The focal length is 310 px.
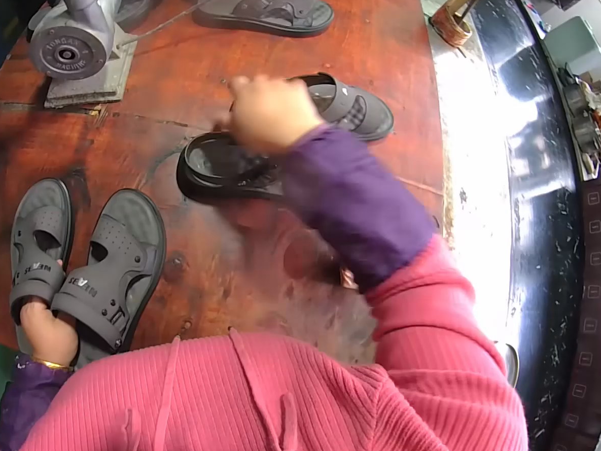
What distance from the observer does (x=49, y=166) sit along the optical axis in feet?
1.136

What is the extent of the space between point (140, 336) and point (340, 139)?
1.138 feet

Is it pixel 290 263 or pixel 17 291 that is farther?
pixel 290 263

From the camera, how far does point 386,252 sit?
0.911 feet

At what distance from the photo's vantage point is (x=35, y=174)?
13.21 inches

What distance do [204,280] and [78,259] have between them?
185 millimetres

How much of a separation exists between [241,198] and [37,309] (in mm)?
306

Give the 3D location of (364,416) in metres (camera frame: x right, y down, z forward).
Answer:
(0.045, 0.126, 0.177)

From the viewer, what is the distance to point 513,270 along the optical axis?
64.2 cm

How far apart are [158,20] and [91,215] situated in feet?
1.199

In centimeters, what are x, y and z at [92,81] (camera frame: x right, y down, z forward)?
(-31.5, -22.9, 36.4)

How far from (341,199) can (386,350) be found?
14.1 cm

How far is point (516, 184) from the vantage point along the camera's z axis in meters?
0.697

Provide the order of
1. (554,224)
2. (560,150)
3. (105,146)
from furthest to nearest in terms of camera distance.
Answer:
1. (560,150)
2. (554,224)
3. (105,146)

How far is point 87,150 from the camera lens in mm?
372

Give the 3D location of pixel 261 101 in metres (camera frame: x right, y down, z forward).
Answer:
(-0.038, -0.127, 0.300)

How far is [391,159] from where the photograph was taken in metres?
0.516

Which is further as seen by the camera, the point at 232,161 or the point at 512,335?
the point at 512,335

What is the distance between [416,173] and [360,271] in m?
0.313

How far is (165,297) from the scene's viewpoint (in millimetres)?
379

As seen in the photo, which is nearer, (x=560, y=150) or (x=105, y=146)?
(x=105, y=146)

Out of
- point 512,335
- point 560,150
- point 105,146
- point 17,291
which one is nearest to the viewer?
point 17,291

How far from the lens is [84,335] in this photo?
313mm
